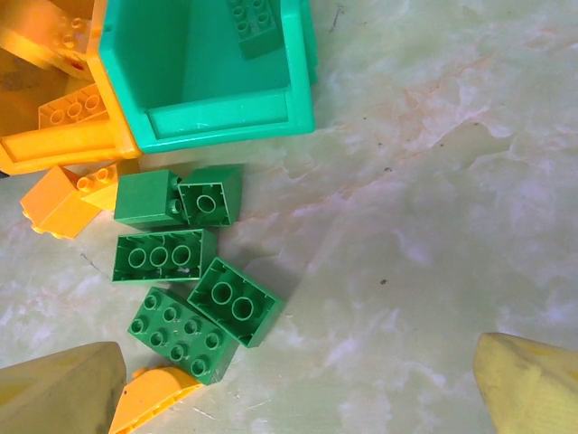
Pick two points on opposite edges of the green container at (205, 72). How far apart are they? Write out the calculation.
Physical size ≈ 13.3 cm
Edge pixels: (109, 76), (315, 76)
Apparent size = 315 - 109 = 206 px
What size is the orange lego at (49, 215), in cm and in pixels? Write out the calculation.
Physical size ≈ 4.0 cm
Edge pixels: (35, 230), (76, 189)
Apparent size = √((76 - 35)² + (230 - 189)²) = 58 px
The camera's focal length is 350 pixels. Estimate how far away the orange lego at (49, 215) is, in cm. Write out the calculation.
Distance = focal length · physical size / apparent size = 350 · 4.0 / 58 = 24.1 cm
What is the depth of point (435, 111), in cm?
23.2
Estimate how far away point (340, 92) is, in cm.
25.3
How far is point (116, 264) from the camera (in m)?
0.229
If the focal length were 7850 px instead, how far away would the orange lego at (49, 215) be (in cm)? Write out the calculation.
Distance = focal length · physical size / apparent size = 7850 · 4.0 / 58 = 541.4 cm
